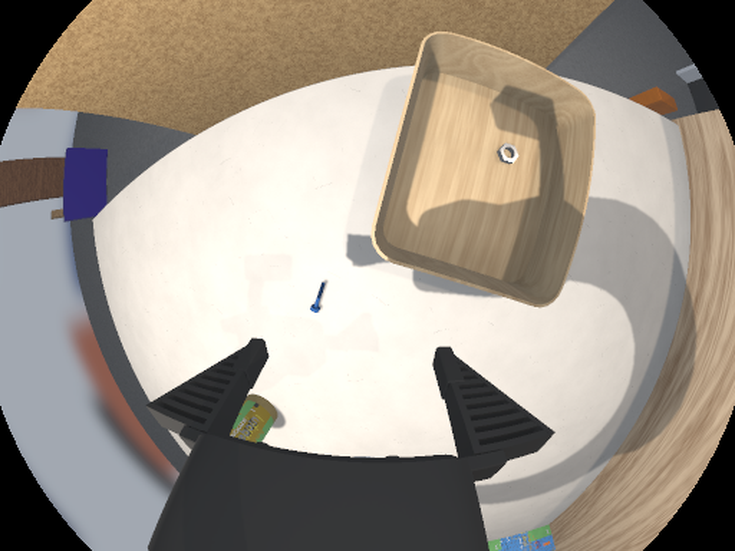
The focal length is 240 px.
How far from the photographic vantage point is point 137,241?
0.879 ft

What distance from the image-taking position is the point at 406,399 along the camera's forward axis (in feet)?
0.82

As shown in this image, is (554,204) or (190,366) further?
(190,366)

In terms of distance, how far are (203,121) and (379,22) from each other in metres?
0.63

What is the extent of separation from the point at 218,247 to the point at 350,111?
0.20m

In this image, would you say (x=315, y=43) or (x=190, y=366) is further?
(x=315, y=43)

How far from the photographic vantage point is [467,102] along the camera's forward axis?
0.541 ft

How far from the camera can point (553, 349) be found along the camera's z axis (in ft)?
0.68

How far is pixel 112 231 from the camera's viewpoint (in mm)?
279

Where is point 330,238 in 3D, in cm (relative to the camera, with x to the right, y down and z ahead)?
(-3.3, -3.3, 21.8)

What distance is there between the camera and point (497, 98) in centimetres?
15.8

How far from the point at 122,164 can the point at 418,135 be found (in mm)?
2420

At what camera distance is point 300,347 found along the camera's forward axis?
253 millimetres

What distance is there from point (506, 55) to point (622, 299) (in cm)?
29.4

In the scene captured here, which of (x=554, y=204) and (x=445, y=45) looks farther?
(x=554, y=204)

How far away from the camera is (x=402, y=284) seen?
8.59 inches

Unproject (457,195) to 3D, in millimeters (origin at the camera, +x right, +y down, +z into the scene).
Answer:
(76, -68, 189)
